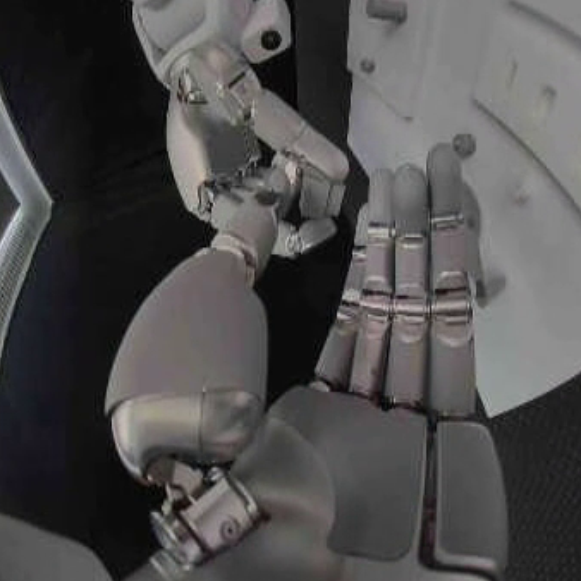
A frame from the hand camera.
Compared with point (506, 179), point (122, 201) is farther from the lens by 1.102 m.
Measured from the camera, the small round stud at (463, 146) is 0.134 m away.
Point (140, 255) is at a depth of 0.992 m.
The z-distance from the camera to point (138, 109) is 1.066 m.
Point (116, 232) lies at roughly 1.096 m from the camera.
Measured from the camera, point (133, 210) is 1.152 m away.
The depth of point (155, 198) is 1.158 m.
